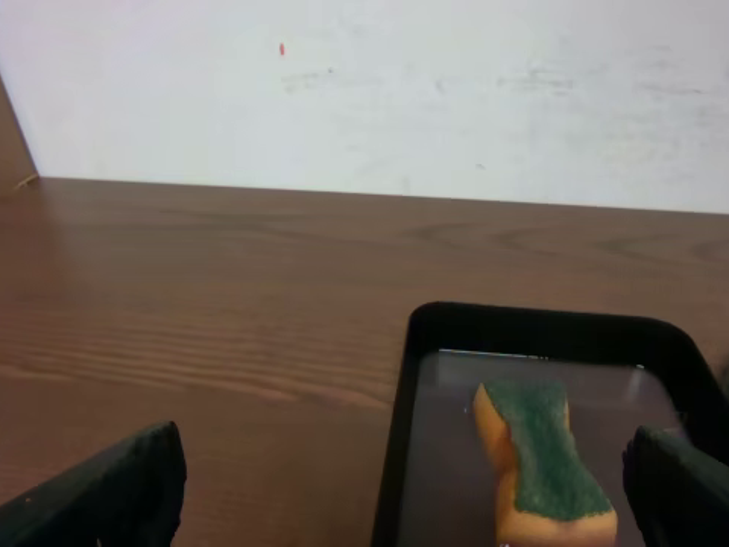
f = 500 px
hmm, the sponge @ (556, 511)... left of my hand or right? right
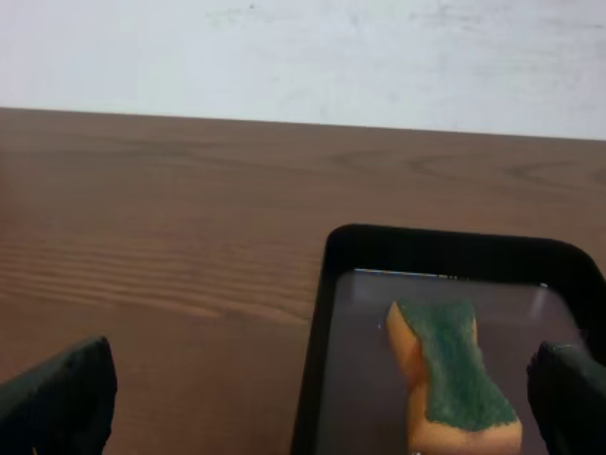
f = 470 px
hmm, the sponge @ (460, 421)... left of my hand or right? right
